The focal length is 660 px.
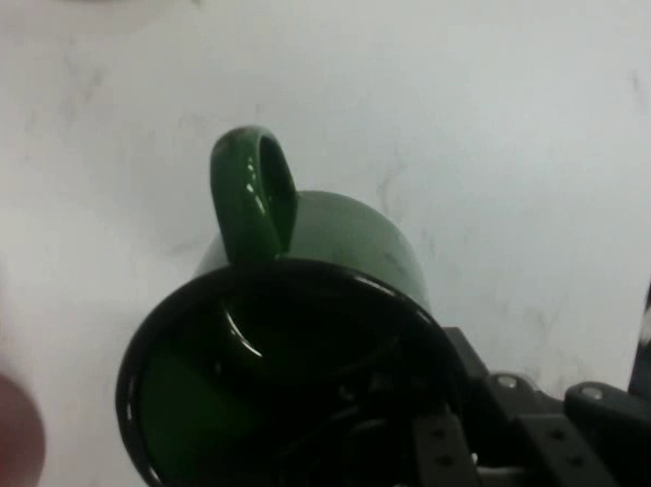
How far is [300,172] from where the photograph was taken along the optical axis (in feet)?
1.158

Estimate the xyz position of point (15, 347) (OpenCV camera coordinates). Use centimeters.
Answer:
(-15.2, 5.1, 32.9)

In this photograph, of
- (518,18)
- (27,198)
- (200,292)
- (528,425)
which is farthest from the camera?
(518,18)

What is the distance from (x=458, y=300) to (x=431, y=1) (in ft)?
0.544

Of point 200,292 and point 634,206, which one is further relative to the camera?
point 634,206

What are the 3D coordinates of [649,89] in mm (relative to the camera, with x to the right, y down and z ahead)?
(181, -87, 375)

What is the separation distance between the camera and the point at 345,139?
14.05 inches

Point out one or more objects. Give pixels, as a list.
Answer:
- mug [292,354]

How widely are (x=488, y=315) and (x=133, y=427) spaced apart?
237mm

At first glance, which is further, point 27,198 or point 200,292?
point 27,198

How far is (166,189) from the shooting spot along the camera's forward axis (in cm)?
34.6

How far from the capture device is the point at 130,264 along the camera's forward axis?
0.340m

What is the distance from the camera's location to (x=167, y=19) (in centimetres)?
35.5

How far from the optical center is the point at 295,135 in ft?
1.164

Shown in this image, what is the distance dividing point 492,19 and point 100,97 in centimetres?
21.7

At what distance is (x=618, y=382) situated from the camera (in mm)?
354

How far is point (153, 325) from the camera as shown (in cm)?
14.5

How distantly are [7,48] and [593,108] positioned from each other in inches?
12.38
